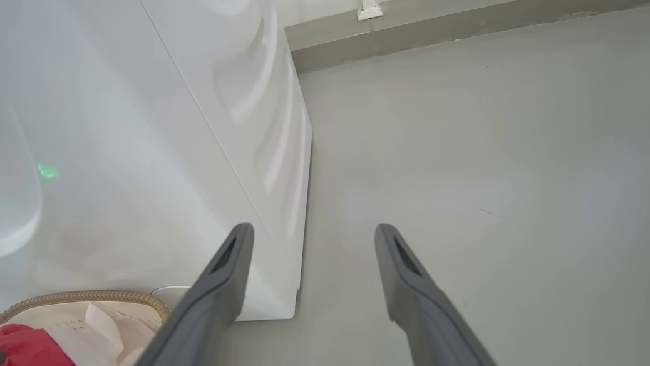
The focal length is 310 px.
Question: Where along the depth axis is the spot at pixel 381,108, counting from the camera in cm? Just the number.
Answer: 66.9

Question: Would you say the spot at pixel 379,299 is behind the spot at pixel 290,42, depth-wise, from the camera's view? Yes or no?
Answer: no

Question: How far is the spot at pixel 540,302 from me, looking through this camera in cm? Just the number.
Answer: 34.7

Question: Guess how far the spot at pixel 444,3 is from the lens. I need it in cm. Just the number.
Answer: 83.1

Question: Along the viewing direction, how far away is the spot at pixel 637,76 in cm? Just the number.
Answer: 55.7

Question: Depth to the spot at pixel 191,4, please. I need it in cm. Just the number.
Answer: 22.1

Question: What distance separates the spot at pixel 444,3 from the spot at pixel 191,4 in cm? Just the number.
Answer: 81.2

